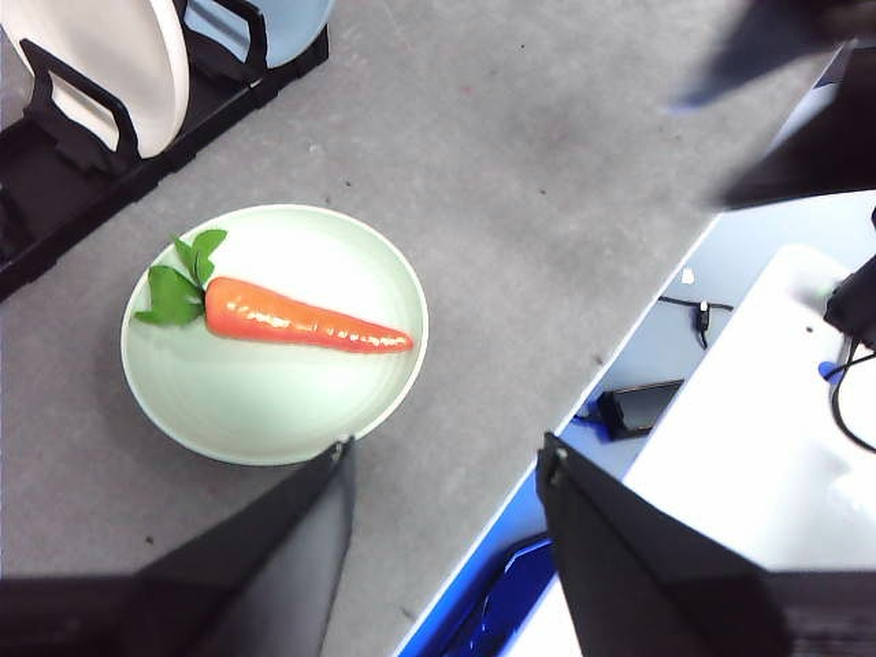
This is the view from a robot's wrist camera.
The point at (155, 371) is 0.016 m above the work surface.
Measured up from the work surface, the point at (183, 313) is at 0.018 m.
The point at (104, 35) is 0.082 m above the work surface.
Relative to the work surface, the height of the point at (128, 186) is 0.016 m.
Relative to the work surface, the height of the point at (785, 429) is 0.000 m.
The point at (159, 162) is 0.017 m above the work surface.
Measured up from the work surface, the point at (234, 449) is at 0.017 m.
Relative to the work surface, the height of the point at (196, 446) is 0.023 m.
